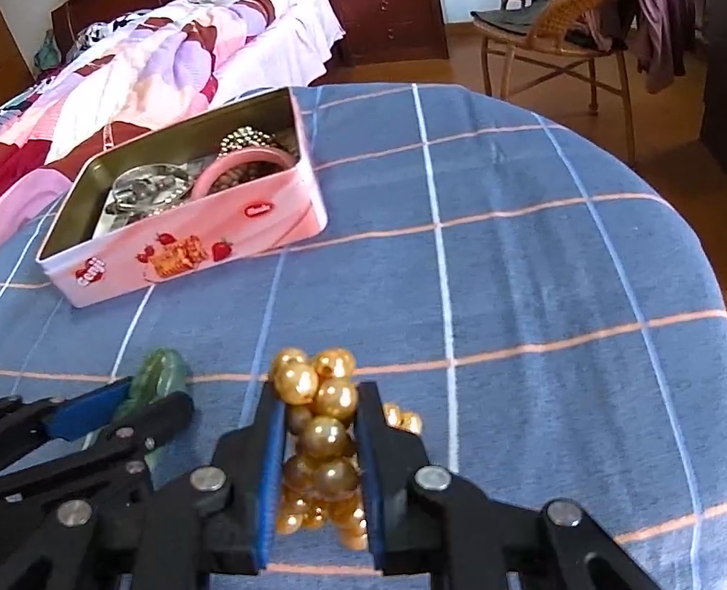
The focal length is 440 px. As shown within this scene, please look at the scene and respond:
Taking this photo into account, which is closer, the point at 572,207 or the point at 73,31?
the point at 572,207

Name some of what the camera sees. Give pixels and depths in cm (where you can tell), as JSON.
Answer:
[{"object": "table", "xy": [363, 274], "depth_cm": 23.2}, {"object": "gold bead bracelet", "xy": [320, 427]}, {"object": "patchwork quilt", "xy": [127, 84], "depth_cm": 78.4}]

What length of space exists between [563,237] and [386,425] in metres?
0.17

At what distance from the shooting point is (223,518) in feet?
0.22

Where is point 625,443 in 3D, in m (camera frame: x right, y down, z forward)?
(0.100, 0.055, 0.137)

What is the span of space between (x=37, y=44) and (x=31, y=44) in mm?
81

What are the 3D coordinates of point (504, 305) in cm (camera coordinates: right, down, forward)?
(6.6, 0.5, 19.9)

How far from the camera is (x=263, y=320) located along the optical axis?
0.737 ft

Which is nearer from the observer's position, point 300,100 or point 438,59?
point 300,100

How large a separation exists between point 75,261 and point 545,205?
0.951ft

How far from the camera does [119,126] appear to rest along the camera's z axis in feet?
2.19

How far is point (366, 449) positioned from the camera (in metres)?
0.09

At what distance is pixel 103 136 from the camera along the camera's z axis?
643 mm

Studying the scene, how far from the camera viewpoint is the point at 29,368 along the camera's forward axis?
0.761 ft

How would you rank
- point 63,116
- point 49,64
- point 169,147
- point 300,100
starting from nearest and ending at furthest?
point 169,147
point 300,100
point 63,116
point 49,64

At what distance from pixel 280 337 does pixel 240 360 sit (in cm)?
2.4

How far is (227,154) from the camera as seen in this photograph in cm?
29.3

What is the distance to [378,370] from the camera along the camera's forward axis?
7.56 inches
